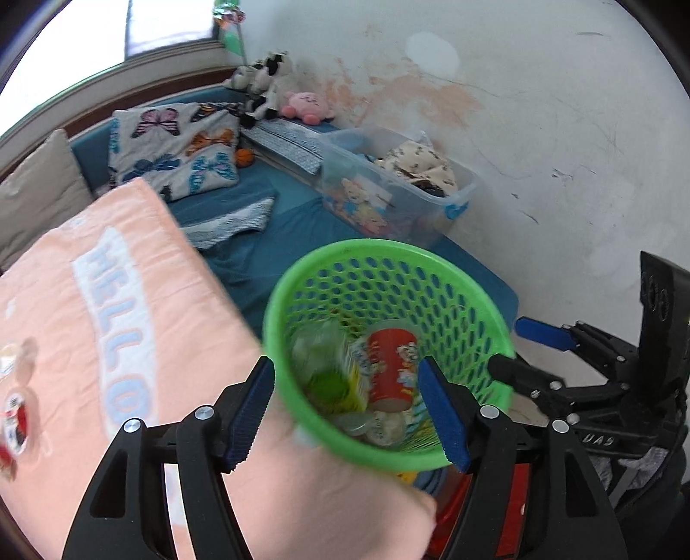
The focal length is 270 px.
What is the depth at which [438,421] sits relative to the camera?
0.09 m

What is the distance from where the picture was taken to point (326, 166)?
0.74 m

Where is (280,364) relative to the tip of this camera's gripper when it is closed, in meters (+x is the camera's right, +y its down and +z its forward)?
(-0.051, 0.023, 0.076)

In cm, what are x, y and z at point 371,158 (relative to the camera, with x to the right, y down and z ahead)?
(9.0, -44.8, 79.9)

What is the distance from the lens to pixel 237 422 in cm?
7.3

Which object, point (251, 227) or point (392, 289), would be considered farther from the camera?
point (251, 227)

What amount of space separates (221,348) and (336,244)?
0.18 m

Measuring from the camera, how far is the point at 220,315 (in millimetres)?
231

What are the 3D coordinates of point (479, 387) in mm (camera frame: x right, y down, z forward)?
(160, 111, 270)

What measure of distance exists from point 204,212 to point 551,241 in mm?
1119

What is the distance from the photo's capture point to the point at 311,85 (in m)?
0.92

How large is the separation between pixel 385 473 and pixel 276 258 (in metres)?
0.61

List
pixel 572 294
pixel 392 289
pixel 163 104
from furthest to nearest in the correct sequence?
1. pixel 163 104
2. pixel 572 294
3. pixel 392 289

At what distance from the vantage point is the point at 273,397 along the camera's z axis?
0.19 m

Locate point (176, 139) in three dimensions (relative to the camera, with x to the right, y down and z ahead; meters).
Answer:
(-0.666, -0.609, 0.767)

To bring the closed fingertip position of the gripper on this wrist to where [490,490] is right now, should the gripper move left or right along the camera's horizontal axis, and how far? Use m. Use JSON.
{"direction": "right", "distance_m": 0.035}

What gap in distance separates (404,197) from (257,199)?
1.684ft

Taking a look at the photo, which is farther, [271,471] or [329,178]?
[329,178]

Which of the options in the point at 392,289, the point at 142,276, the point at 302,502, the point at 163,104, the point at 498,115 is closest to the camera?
the point at 302,502

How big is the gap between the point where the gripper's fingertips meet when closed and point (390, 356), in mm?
230

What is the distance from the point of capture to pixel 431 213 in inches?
23.66

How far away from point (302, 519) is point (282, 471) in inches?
1.66

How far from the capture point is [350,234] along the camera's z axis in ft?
2.59

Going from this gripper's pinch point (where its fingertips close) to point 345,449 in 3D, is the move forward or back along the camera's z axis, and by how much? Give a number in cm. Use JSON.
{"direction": "forward", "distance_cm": 3.8}

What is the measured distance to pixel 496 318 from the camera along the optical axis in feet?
0.93

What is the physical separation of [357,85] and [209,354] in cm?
103.7

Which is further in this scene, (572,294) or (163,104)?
(163,104)
